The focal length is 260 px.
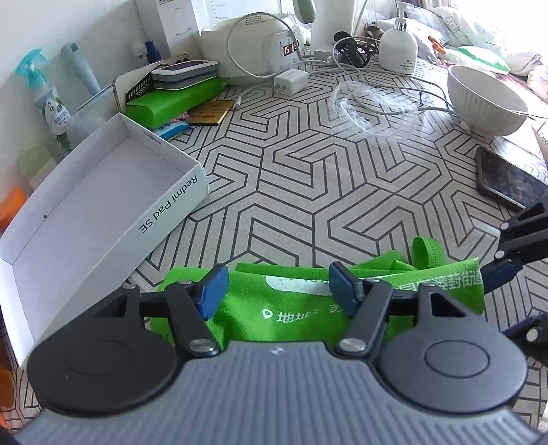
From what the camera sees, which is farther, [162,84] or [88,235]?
[162,84]

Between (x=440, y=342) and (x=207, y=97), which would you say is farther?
(x=207, y=97)

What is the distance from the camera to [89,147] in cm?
25.0

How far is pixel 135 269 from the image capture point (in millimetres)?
202

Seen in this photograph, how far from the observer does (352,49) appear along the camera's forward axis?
1.281 feet

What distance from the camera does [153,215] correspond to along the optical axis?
189mm

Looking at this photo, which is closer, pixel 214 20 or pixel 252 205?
pixel 252 205

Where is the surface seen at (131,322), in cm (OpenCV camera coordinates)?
(-4.4, 3.4, 6.3)

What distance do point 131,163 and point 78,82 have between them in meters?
0.181

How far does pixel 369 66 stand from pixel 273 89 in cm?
20.8

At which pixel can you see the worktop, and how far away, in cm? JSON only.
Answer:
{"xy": [308, 178], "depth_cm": 24.6}

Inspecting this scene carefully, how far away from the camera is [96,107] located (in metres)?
0.266

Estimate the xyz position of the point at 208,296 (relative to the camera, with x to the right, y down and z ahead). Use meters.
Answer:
(-0.030, 0.037, 0.105)

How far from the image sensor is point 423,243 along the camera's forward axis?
0.567 feet

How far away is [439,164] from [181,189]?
10.57 inches

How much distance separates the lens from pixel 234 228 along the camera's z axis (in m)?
0.220

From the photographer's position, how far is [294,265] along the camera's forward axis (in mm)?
193

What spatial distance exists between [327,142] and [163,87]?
236mm
